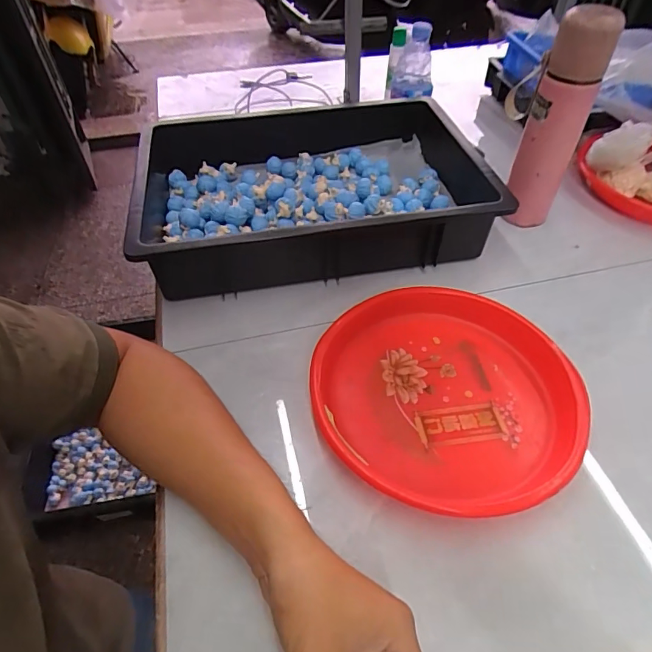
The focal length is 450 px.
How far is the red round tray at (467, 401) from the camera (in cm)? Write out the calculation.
Edge pixels: (309, 396), (589, 396)
Physical size ≈ 28.0 cm
Apparent size = 589 - 309 = 280 px
Depth = focal length × physical size / apparent size = 450 × 28.0 / 280 = 45.0 cm
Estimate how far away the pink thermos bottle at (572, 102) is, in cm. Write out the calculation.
Edge pixels: (601, 5), (513, 225)
Physical size ≈ 29.6 cm
Apparent size = √((601 - 513)² + (225 - 5)²) = 237 px
Depth = focal length × physical size / apparent size = 450 × 29.6 / 237 = 56.2 cm
